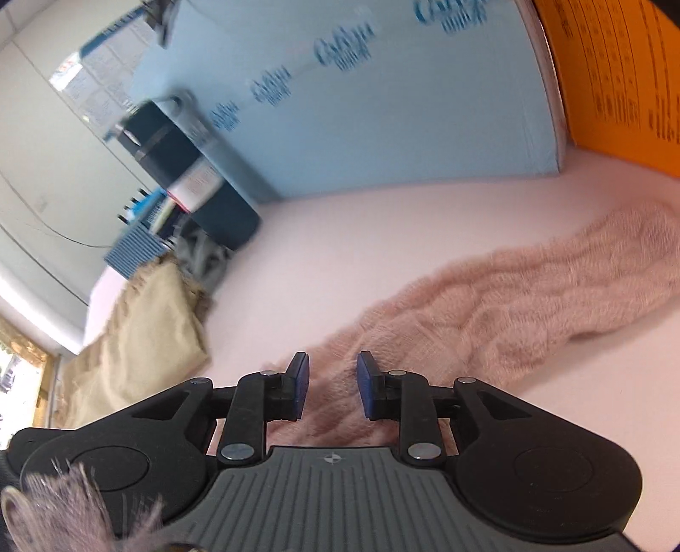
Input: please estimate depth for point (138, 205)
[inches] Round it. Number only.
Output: 41
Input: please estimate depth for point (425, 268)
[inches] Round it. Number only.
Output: 8
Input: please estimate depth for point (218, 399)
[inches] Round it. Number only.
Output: 3
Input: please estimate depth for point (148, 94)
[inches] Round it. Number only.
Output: 12
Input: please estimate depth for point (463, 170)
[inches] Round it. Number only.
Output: 9
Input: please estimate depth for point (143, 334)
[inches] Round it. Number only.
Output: 12
